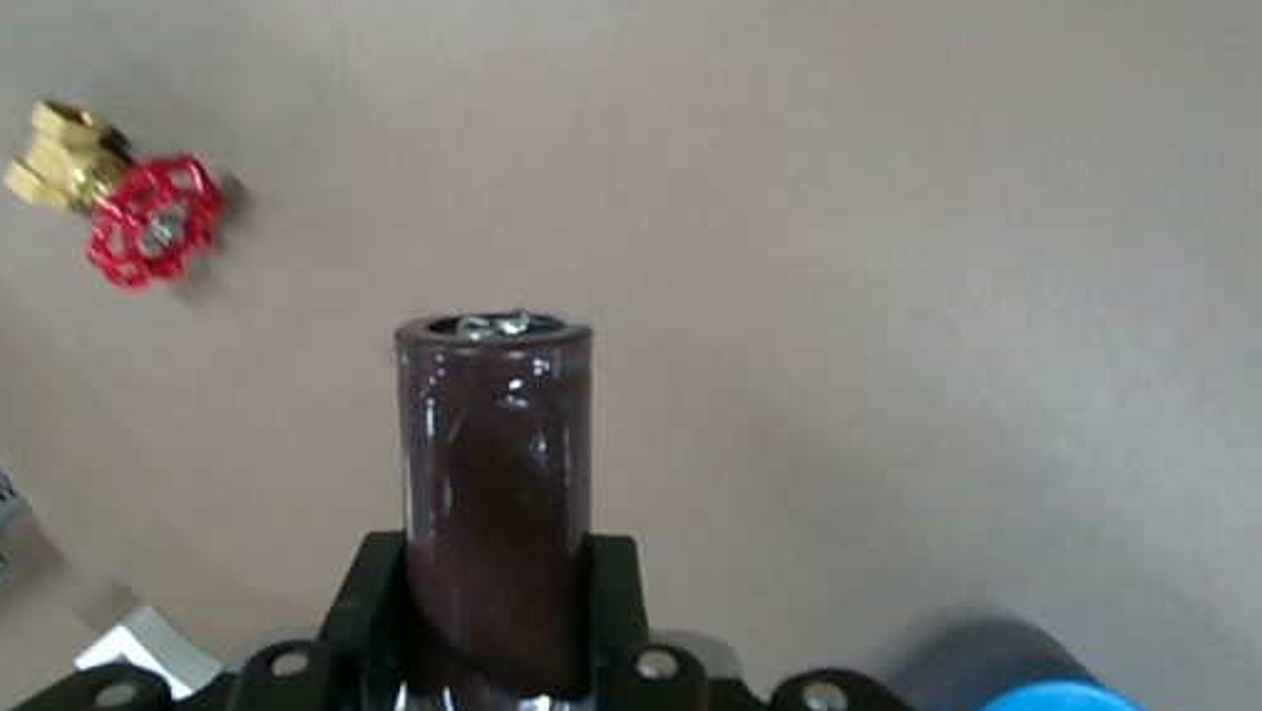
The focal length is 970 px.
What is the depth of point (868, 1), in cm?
33.3
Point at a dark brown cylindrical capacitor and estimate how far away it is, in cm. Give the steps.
Location: (495, 525)
Edge pixels: (406, 532), (587, 532)
Size in the image = 587 - 406 = 181 px
Physical size ≈ 2.7 cm
Depth = focal length × physical size / size in the image = 970 × 2.7 / 181 = 14.5 cm
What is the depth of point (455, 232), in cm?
35.6
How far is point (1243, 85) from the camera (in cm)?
32.7
